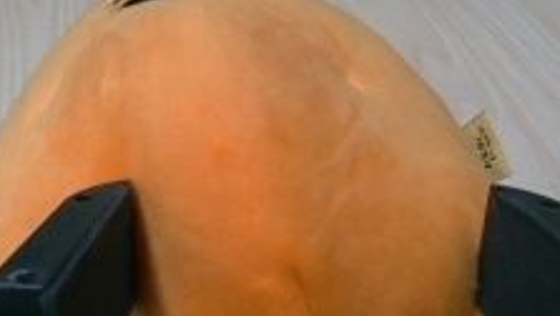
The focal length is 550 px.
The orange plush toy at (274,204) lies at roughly 86 mm from the camera.
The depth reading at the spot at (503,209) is 89 mm.
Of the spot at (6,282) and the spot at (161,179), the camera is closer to the spot at (6,282).
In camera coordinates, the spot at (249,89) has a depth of 89 mm.
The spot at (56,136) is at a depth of 93 mm.
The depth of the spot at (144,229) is 87 mm.
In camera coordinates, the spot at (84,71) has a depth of 96 mm.
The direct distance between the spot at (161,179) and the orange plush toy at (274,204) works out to 19 mm.
